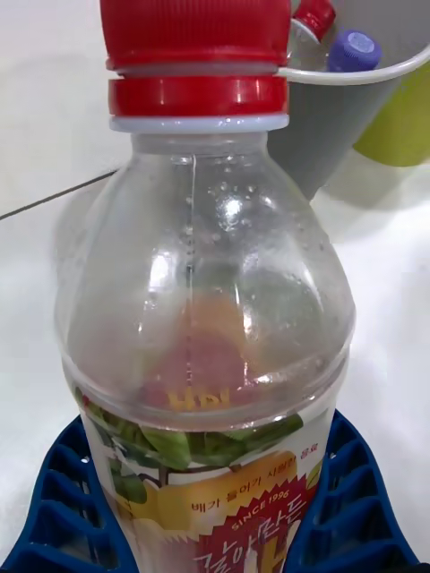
Which is farther out, the gray bin at (331, 134) or the green bin at (399, 125)?
green bin
The spot at (100, 176) is how far from the camera, in millimetres? Leave out the unit.
404
Give me the depth of the spot at (53, 319). (Unit: millimetres) Leave out the unit.
335
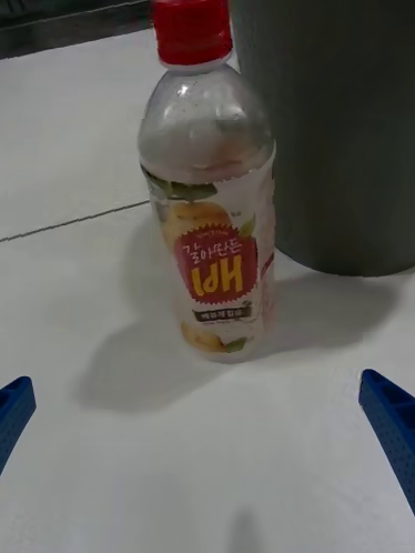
Which is farther out, the plastic bottle at (209, 183) or the spot at (235, 465)?
spot at (235, 465)
The spot at (320, 133) is how far from the camera, in millimetres? Leave out the unit.
257
Give me the depth of the spot at (43, 479). (Unit: millimetres) Leave out the unit.
253
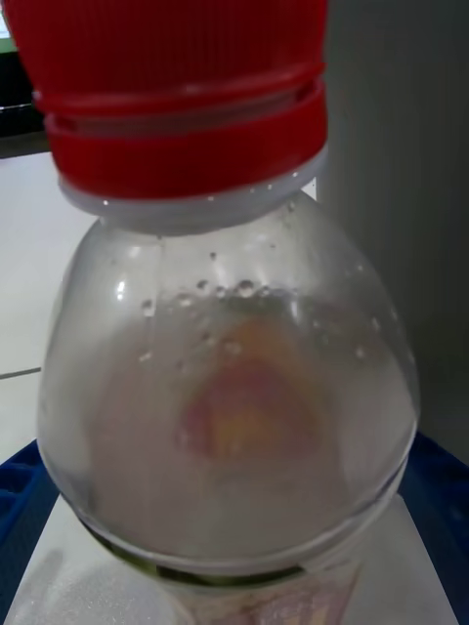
Which is farther out, the spot at (127, 569) or the spot at (17, 450)?
spot at (17, 450)
The spot at (23, 392) is how far from the camera, in millimetres? Leave out the unit.
273
Give me the depth of the spot at (404, 552). (Unit: millimetres) Leave out the unit.
177
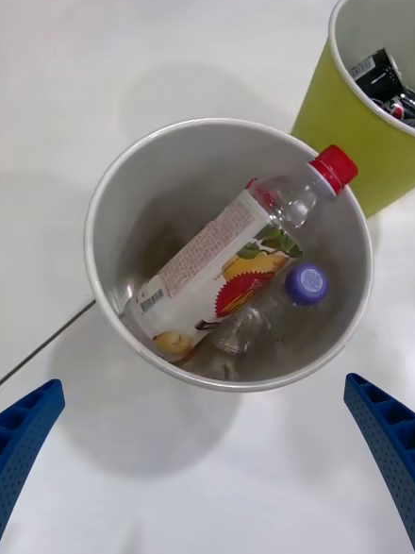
Which is farther out, the purple-capped bottle at (287, 300) or the spot at (407, 95)?
spot at (407, 95)
The spot at (358, 546) is how far from the camera, in millimetres? Leave out the unit.
410
Give me the depth of the spot at (177, 32). (Unit: millimetres) Leave out the unit.
614
